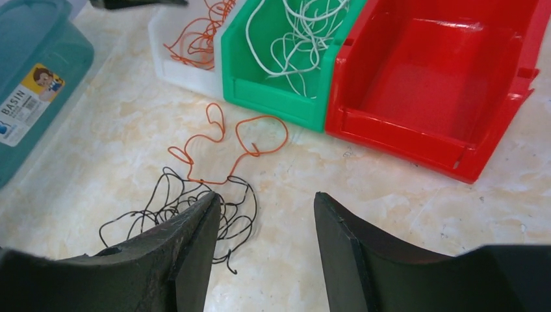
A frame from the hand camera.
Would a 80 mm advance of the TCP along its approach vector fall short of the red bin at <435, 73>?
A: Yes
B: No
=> A
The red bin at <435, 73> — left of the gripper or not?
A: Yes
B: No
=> B
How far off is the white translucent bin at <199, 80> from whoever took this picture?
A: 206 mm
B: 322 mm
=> B
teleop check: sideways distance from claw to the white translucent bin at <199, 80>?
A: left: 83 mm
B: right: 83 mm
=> A
